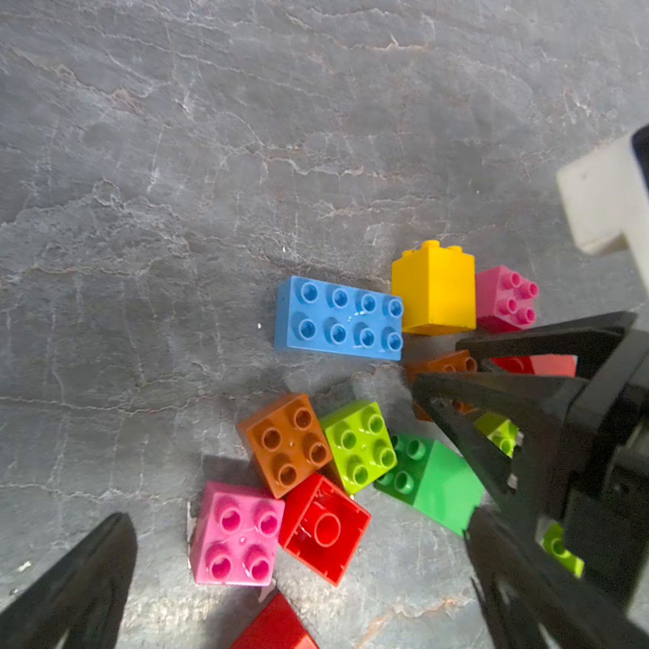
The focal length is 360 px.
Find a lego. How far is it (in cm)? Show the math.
Location: (335, 318)
Opposite edges: (337, 353), (343, 286)
Span in the image = √((343 − 337)² + (353 − 286)²) = 67 px
True span ≈ 3.0 cm
Distance from the camera = focal length × true span ÷ span in the image = 360 × 3.0 ÷ 67 = 16.1 cm
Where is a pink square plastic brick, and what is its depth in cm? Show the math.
Location: (241, 515)
Opposite edges: (195, 531), (277, 544)
Span in the image = √((277 − 195)² + (544 − 531)²) = 83 px
True span ≈ 3.4 cm
Distance from the camera = focal length × true span ÷ span in the image = 360 × 3.4 ÷ 83 = 14.7 cm
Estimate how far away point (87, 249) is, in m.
0.154
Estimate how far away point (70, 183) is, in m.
0.154
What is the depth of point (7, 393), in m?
0.138
